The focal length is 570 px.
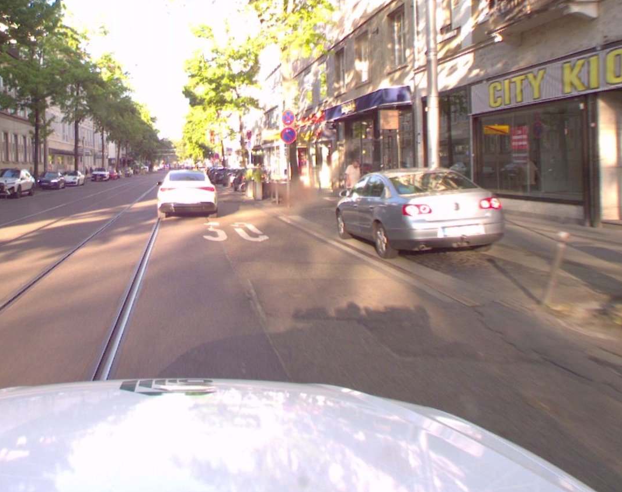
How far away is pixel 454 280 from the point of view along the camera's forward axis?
27.4ft

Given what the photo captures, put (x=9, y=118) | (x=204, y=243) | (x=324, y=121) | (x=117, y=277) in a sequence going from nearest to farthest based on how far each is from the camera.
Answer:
(x=117, y=277)
(x=204, y=243)
(x=324, y=121)
(x=9, y=118)

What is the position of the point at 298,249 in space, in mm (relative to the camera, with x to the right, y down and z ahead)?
(-296, 38, 10631)

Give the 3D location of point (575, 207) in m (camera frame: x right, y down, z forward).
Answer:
(5.32, -0.92, 13.92)

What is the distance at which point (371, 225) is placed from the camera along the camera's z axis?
10.9m

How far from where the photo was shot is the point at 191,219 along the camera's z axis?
1593cm

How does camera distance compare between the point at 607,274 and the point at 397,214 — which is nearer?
the point at 607,274

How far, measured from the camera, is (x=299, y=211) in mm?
19069

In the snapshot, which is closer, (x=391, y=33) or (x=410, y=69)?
(x=410, y=69)

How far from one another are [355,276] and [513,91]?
29.6 ft

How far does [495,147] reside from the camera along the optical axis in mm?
26456

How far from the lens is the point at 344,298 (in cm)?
701

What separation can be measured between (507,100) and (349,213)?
19.5 ft

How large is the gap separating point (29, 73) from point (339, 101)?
21.0 metres

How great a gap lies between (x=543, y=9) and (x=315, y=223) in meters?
6.99

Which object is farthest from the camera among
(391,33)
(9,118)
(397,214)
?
(9,118)

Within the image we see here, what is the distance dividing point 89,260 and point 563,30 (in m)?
11.2

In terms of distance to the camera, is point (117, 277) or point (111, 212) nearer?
point (117, 277)

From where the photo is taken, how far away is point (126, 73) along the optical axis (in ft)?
183

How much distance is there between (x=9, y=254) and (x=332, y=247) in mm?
6014

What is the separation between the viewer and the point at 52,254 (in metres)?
9.69

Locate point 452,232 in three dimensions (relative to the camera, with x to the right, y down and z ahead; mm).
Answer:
(2008, -260, 9554)

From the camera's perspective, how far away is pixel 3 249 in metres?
10.4
